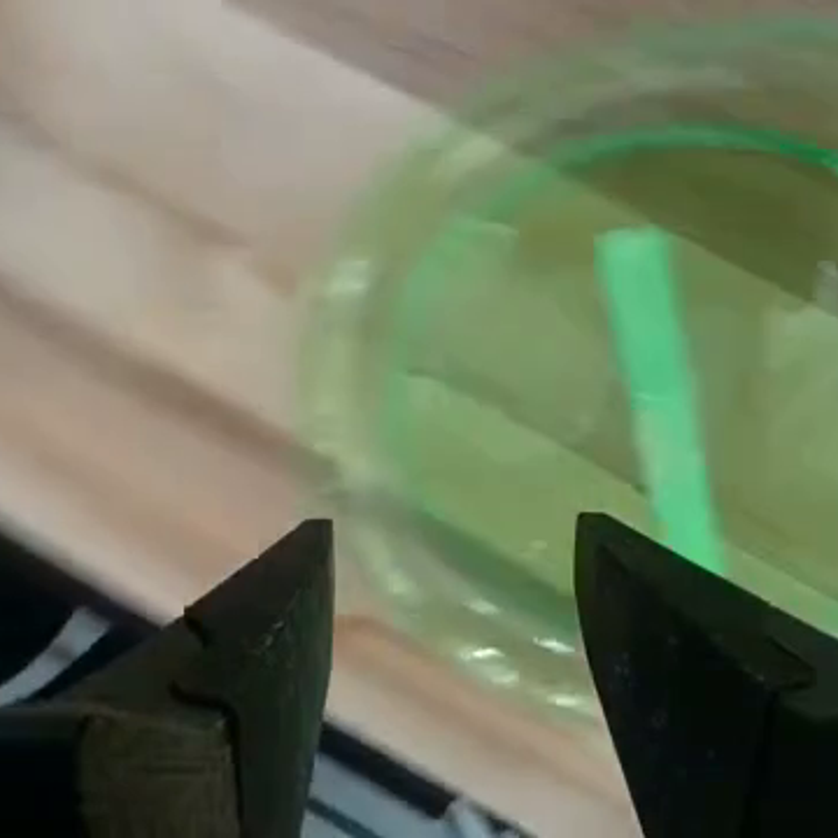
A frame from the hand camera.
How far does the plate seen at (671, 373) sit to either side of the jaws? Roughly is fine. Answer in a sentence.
Laterally, the plate seen at (671, 373) lies away from the gripper tips by 49 millimetres to the right.
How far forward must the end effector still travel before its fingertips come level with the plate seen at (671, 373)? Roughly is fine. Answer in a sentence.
The approach depth from the fingertips to the plate seen at (671, 373) is about 56 millimetres.
